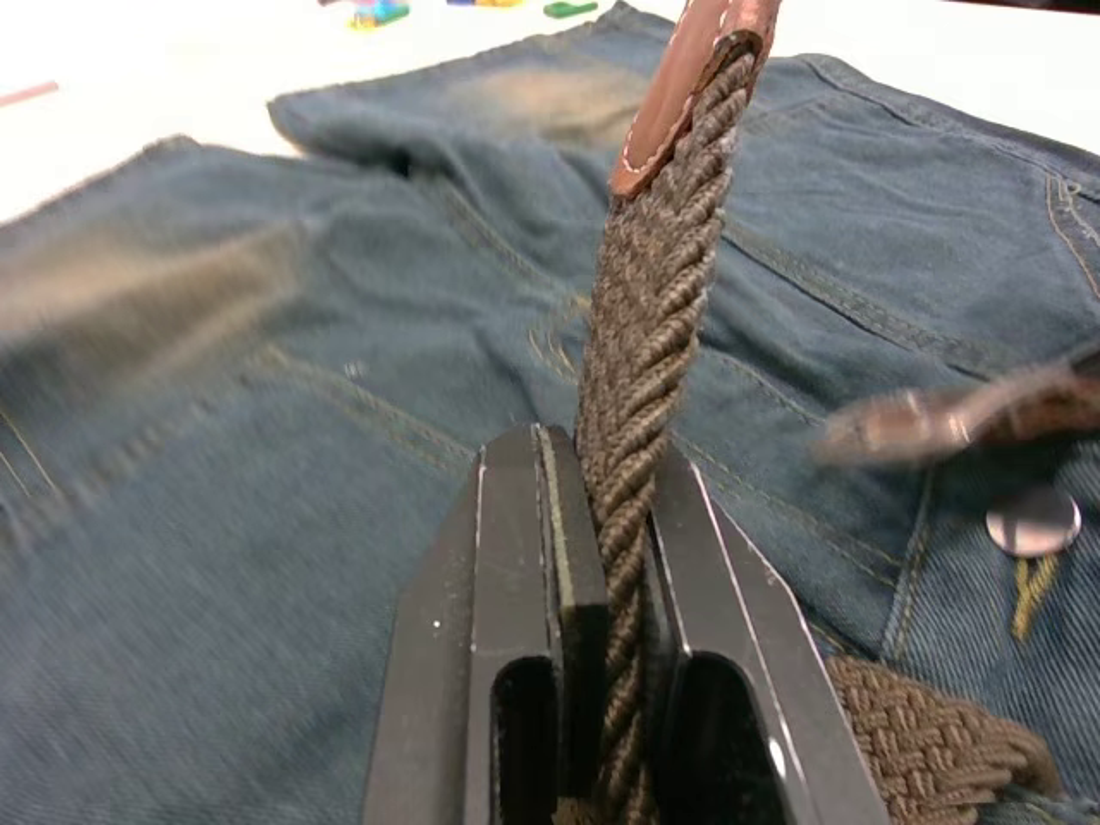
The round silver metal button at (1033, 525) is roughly 0.020 m across.
